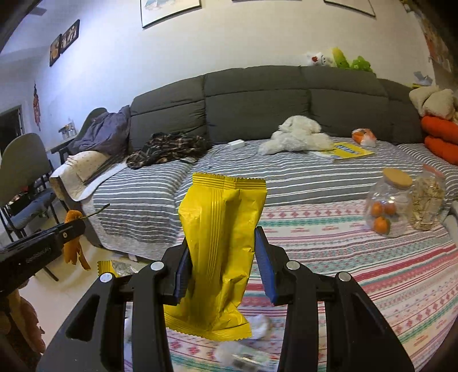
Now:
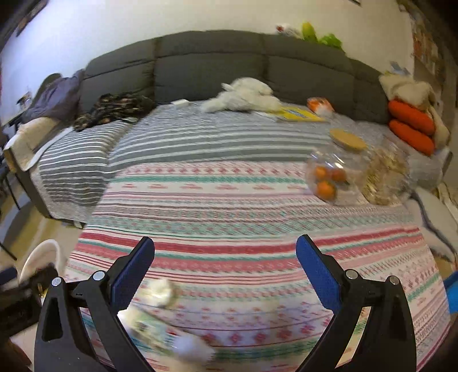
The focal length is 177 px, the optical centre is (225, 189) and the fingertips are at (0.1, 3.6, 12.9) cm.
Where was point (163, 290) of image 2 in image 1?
[261, 325]
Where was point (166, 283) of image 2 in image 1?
[263, 318]
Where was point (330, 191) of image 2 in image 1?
[385, 225]
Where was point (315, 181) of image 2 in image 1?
[371, 217]
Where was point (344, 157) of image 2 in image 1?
[395, 194]
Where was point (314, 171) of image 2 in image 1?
[370, 208]
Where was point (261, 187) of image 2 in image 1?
[328, 228]
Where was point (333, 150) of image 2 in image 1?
[386, 190]
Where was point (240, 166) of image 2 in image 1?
[309, 209]
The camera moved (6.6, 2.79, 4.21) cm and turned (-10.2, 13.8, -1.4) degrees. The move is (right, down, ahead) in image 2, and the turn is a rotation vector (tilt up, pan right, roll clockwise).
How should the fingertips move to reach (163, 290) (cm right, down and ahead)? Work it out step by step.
Match in image 1: (261, 325)
Lens distortion: too large to triangulate
Estimated depth ≈ 17.8 cm
Right of the camera ≈ -7.4 cm
Down from the camera ≈ 12.1 cm
From the fingertips = (right, down, depth) − fingertips = (-7.4, 12.1, 17.8) − (0.1, 3.6, 12.9) = (-7.5, 8.5, 4.9) cm
Between the fingers? no
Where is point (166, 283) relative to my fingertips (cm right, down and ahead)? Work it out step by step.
Match in image 1: (263, 318)
Lens distortion: too large to triangulate
Estimated depth ≈ 18.5 cm
Right of the camera ≈ -7.1 cm
Down from the camera ≈ 11.4 cm
From the fingertips = (right, down, depth) − fingertips = (-7.1, 11.4, 18.5) − (0.1, 3.6, 12.9) = (-7.2, 7.8, 5.6) cm
Between the fingers? no
